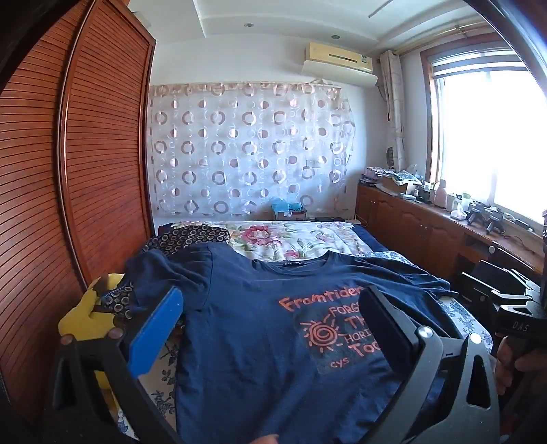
From the lens, the point at [440, 133] is about 4.5 ft away.
The camera is separated from the point at [361, 139] by 6.9 ft.
The point at [295, 168] is farther from the camera than the point at [445, 200] by 2.9 ft.
When the point at [207, 309] and the point at [384, 233] are compared by distance to the camera, the closer is the point at [207, 309].
The depth at the point at [238, 237] is 4.3 ft.
